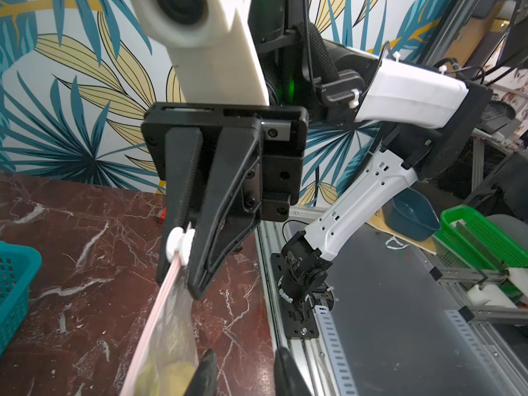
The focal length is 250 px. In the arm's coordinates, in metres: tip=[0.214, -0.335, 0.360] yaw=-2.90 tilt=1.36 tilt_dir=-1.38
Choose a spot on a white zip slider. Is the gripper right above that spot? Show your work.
White zip slider: at (178, 242)
Spot straight below the gripper: below the image
Offset right in the image ≈ -0.034 m
Offset up in the image ≈ 0.037 m
Image right, in the arm's axes = (cos(yaw), sin(yaw)) = (cos(-2.90), sin(-2.90)) = (-0.971, -0.239)
Image up, in the arm's axes = (-sin(yaw), cos(yaw)) = (0.239, -0.971)
Move = offset right × image right + offset up × image up = -0.034 × (-0.971, -0.239) + 0.037 × (0.239, -0.971) = (0.042, -0.028) m
Goal = tip + move = (0.214, -0.335) + (0.042, -0.028) = (0.256, -0.363) m
Distance to move = √(0.042² + (-0.028)²) = 0.050 m
Lined up (within 0.02 m)? 0.050 ≥ 0.02, so no
